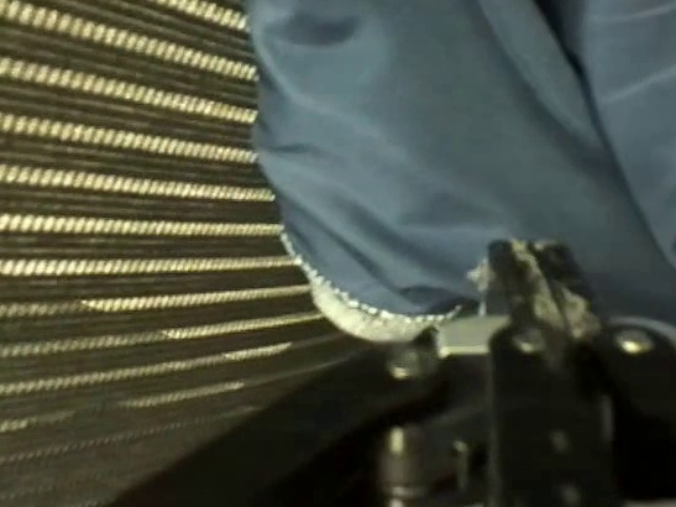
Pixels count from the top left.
Input: How far from point (58, 34) is point (184, 356) (centimeters)? Reply in plain English.
Output: Just about 9.8 cm.
Input: Distance of point (534, 408) relative to point (331, 418) (centimeters)? Reply in plain English.
Output: Straight line: 2.4 cm.
Input: Which has the lower depth value, point (250, 16) or point (534, 408)? Reply in plain English.
Output: Point (534, 408) is closer.
Input: Could you check which is nearer to the camera, point (184, 356) or point (331, 418)? Reply in plain English.
Output: Point (331, 418) is in front.
Input: At what distance from the camera does point (58, 34) appear (centimeters)? Reply in plain English.
Output: The camera is 16.7 cm from point (58, 34).
Input: how far away is point (137, 302) from the camera in this shot
[centimeters] Reply in plain English.
Output: 21.7 cm from the camera.
